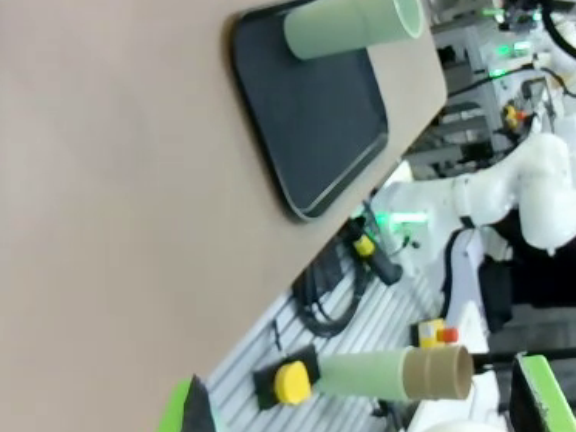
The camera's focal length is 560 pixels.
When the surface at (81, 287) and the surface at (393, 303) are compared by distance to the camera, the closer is the surface at (81, 287).
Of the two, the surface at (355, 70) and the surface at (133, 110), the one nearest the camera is the surface at (133, 110).
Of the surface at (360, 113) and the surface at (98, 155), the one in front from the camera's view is the surface at (98, 155).
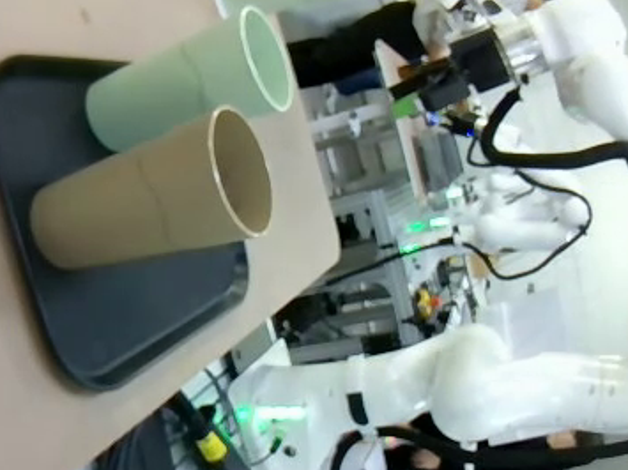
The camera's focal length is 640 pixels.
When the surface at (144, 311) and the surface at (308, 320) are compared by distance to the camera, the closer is the surface at (144, 311).
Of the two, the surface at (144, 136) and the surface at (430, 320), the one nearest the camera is the surface at (144, 136).
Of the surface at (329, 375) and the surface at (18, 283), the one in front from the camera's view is the surface at (18, 283).
